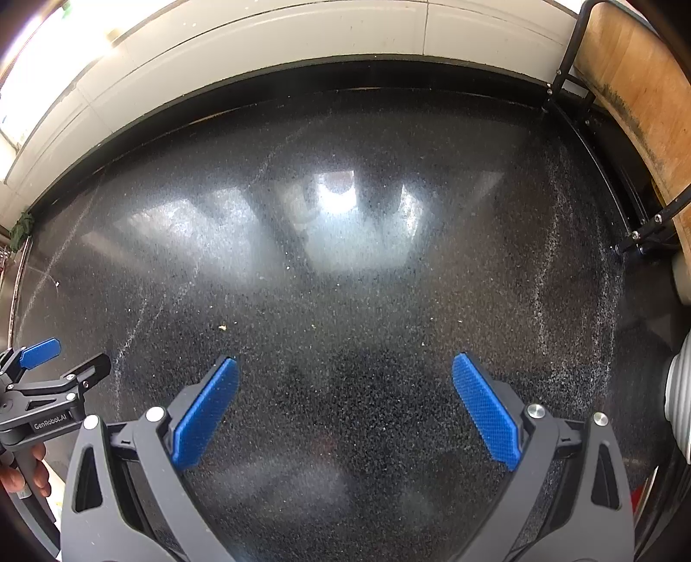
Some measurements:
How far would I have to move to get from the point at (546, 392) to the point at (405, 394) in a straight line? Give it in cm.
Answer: 10.3
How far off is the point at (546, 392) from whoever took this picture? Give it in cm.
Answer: 13.1
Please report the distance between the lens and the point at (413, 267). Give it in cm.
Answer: 16.6
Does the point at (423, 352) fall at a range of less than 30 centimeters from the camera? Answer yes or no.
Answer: yes
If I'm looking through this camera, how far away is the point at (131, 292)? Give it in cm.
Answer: 17.5
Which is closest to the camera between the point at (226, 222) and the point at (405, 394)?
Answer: point at (405, 394)
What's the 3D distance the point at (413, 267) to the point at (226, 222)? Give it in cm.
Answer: 14.4
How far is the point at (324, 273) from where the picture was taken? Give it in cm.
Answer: 17.0
